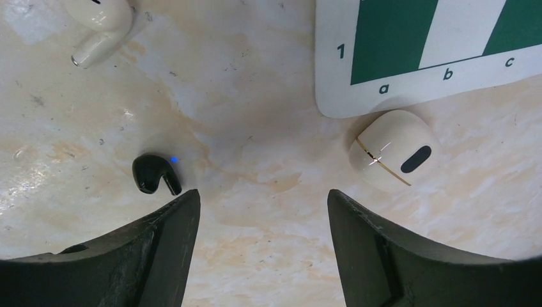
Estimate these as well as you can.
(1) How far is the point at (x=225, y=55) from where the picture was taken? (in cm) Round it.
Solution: approximately 11cm
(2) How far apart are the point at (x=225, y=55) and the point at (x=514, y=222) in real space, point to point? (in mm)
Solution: approximately 369mm
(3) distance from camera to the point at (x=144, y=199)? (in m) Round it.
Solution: approximately 0.15m
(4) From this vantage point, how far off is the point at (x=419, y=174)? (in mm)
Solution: approximately 161mm
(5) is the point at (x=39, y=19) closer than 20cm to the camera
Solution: yes
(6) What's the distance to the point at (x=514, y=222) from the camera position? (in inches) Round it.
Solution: approximately 12in
